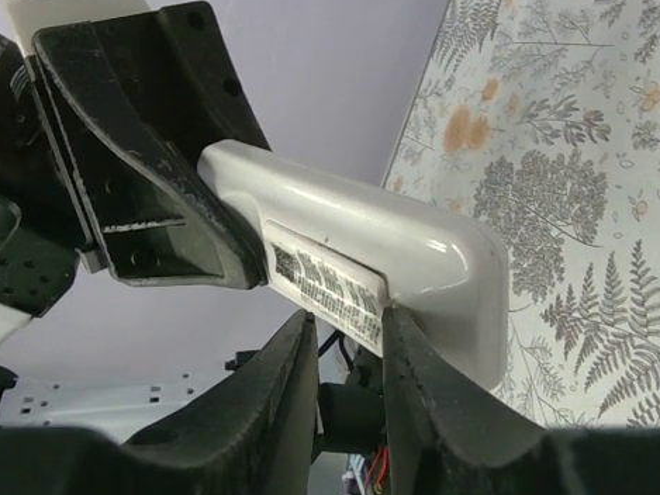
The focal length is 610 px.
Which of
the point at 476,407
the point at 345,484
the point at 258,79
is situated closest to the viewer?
the point at 476,407

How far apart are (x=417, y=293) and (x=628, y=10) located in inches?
13.07

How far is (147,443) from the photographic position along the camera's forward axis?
0.072m

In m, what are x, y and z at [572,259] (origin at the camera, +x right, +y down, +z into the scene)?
(0.155, 0.008, 0.382)

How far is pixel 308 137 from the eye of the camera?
769 millimetres

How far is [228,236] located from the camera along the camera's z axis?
0.197 meters

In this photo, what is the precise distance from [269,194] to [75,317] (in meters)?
0.704

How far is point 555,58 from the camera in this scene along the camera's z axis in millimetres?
442

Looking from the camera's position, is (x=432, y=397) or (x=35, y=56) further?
(x=35, y=56)

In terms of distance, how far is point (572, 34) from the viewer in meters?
0.428

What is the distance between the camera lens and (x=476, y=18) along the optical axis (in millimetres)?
570

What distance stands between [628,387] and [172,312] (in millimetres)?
634

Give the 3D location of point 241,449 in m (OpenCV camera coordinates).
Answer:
(-0.010, 0.022, 0.067)

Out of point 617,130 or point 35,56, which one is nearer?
point 35,56

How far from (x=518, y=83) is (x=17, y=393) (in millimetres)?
484

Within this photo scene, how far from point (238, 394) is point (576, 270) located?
33.2 centimetres

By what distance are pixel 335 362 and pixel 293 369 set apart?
60.5cm

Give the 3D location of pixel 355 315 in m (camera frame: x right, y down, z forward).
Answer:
(0.007, 0.018, 0.160)

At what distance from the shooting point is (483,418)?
7.9 centimetres

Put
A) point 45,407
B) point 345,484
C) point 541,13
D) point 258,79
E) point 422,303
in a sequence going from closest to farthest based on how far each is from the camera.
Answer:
point 422,303, point 541,13, point 45,407, point 345,484, point 258,79

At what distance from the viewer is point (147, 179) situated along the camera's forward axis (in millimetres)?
227

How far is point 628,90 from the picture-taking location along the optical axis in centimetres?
36.5

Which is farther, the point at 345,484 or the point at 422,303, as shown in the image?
the point at 345,484
